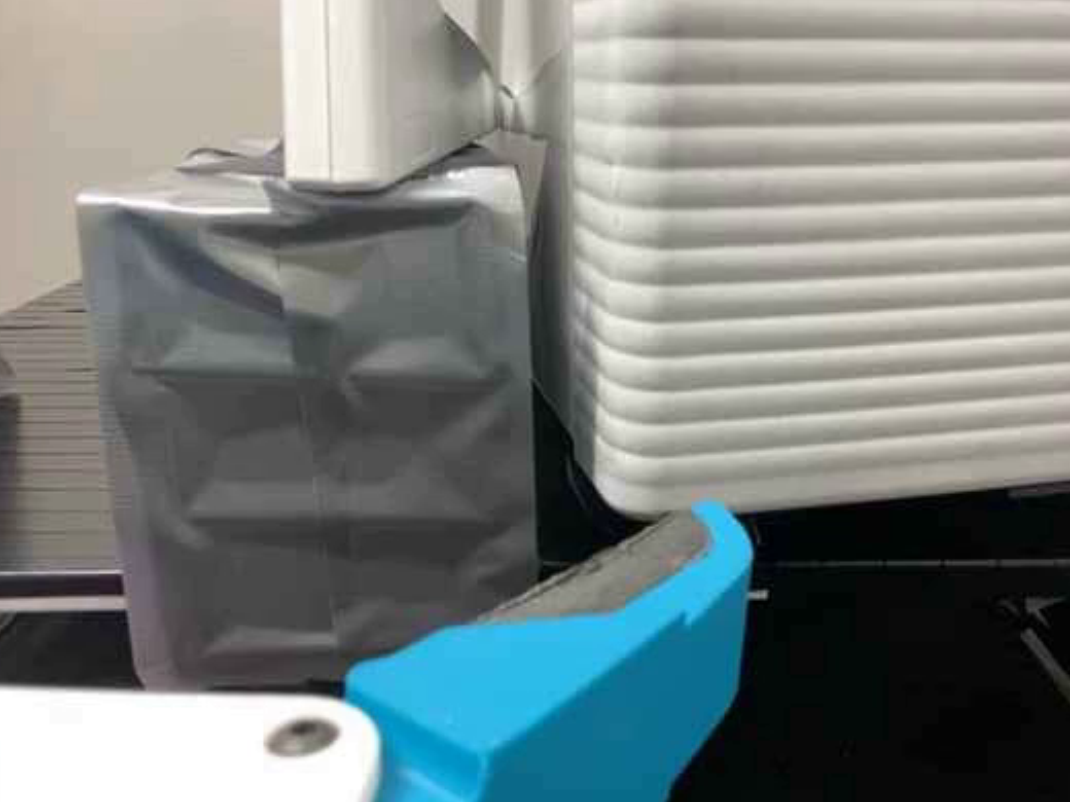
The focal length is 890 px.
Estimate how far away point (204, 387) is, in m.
0.196
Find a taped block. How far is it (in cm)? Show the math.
Position in the image: (305, 412)
Opposite edges: (102, 430), (531, 404)
Size in pixels = sqrt((531 - 102)^2 + (430 - 404)^2) = 430 px
Real size ≈ 9.4 cm
Distance = focal length * real size / size in pixels = 890 * 9.4 / 430 = 19.5 cm
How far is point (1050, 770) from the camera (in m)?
0.416
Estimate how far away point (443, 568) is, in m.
0.218
